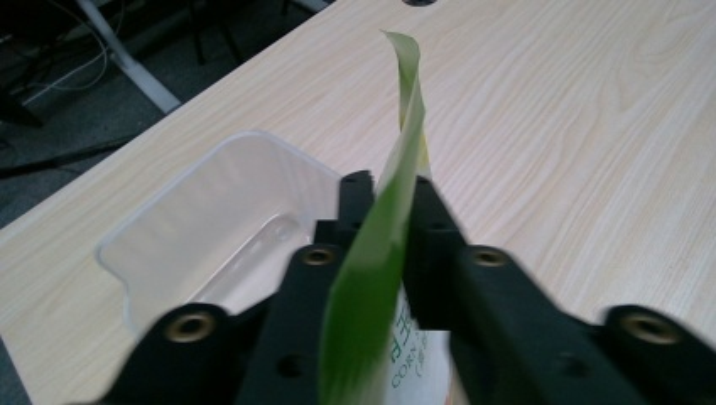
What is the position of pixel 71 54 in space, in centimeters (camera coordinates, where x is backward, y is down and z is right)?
(-159.7, -65.1, -125.9)

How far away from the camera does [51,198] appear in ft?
1.153

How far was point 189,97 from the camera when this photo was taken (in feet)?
4.545

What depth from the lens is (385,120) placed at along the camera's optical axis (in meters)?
0.363

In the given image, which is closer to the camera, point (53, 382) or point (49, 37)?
point (53, 382)

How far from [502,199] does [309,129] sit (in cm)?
19.3

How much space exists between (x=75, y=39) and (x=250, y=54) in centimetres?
88.6

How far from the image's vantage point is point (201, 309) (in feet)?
0.211

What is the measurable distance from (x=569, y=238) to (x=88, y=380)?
37.0cm

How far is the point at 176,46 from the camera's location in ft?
5.121

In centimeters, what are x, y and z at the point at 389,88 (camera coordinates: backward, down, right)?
(-38.7, -12.1, 3.3)

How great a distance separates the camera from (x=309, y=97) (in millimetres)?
392

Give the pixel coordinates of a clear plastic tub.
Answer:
[220, 230]

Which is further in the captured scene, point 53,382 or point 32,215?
point 32,215

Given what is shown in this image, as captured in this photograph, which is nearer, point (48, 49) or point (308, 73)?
point (308, 73)

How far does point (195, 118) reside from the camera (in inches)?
15.40

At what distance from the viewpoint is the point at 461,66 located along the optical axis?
1.296 feet

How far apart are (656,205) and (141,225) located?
37.8 centimetres
